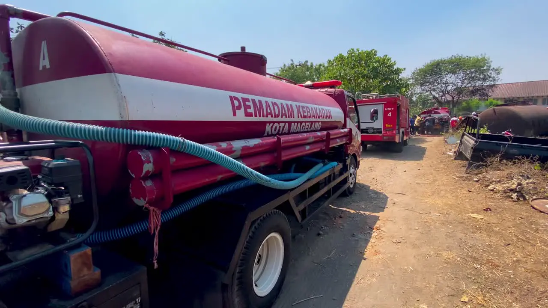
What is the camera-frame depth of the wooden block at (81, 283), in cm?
146.6
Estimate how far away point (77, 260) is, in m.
1.457
